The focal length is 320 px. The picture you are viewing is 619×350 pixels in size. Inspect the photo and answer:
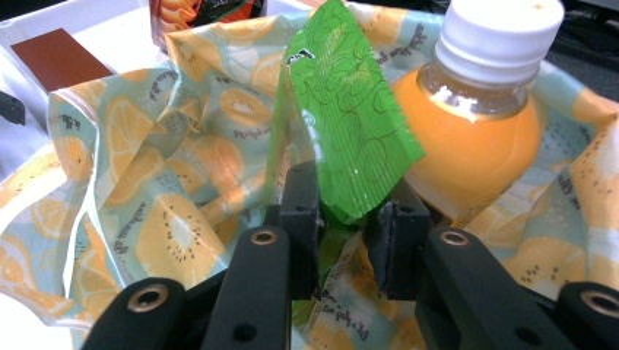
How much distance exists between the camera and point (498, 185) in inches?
4.41

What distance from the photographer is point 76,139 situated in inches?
5.23

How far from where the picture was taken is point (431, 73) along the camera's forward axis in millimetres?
107

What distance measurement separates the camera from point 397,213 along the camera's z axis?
0.240 feet

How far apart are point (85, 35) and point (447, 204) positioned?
501 millimetres

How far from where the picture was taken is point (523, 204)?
6.73 inches

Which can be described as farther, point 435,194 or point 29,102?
point 29,102

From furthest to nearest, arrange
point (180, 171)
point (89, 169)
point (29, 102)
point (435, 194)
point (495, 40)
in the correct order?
point (29, 102), point (180, 171), point (89, 169), point (435, 194), point (495, 40)

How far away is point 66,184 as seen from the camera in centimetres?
13.0

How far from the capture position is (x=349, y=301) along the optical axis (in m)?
0.185

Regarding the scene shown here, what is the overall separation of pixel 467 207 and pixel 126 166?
15.0cm

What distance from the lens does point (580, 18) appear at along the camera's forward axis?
1.579 meters

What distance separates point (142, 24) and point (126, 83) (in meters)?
0.345

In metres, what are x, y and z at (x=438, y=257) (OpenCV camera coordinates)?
(0.026, 0.017, 0.064)

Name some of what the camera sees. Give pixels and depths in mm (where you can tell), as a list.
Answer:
- orange drink bottle (473,137): 104 mm
- green snack packet (343,124)
- fruit-print cloth bag (168,181): 166 mm

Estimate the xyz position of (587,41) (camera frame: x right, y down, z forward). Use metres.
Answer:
(1.299, -0.621, 1.471)

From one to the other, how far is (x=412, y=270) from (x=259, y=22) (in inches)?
6.01

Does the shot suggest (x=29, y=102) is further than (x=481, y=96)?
Yes
